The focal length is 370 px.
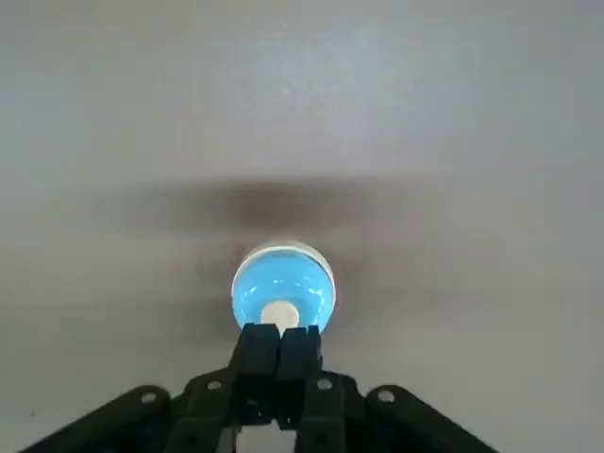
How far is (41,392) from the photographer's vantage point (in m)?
0.250

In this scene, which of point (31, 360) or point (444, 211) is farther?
point (31, 360)

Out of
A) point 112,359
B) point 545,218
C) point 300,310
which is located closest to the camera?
point 300,310

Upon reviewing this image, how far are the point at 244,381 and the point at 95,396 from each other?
0.665ft

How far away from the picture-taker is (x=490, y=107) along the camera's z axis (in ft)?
0.671

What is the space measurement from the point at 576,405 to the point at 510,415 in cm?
4.4

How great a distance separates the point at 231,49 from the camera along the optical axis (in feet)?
0.654

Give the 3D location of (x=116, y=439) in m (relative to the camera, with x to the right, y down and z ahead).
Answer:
(-0.045, 0.050, 0.086)

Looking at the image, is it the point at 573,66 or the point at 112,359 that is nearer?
the point at 573,66

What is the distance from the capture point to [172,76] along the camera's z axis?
0.203 metres

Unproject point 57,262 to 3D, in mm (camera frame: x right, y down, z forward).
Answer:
(-157, 20, 229)

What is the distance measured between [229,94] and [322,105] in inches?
2.06

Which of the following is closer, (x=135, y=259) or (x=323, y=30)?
(x=323, y=30)

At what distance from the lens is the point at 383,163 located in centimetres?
21.3

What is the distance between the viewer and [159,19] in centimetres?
19.6

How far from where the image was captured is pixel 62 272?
23.0 centimetres

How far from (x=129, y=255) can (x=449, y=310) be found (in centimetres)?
20.5

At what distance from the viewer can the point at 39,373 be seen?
9.72 inches

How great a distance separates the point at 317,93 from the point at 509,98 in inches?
4.24

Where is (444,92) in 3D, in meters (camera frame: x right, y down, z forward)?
(0.078, -0.077, 0.203)

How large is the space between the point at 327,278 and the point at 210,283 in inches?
2.95

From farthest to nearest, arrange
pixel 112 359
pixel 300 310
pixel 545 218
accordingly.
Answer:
1. pixel 112 359
2. pixel 545 218
3. pixel 300 310

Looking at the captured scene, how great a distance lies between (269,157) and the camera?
212 millimetres
